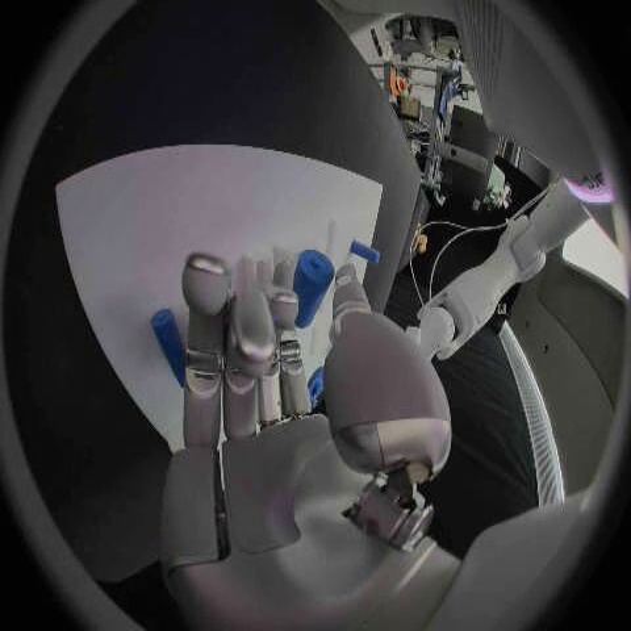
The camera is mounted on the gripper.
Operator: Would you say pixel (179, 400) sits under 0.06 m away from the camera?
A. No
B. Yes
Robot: A.
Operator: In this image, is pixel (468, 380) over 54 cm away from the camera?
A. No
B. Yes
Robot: B.
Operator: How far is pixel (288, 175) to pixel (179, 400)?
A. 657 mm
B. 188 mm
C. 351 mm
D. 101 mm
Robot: B.
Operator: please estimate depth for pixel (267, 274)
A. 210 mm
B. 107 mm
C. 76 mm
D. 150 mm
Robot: D.
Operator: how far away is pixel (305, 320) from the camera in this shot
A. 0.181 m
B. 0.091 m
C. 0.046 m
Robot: A.
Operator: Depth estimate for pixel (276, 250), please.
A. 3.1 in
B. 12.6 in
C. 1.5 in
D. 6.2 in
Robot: D.
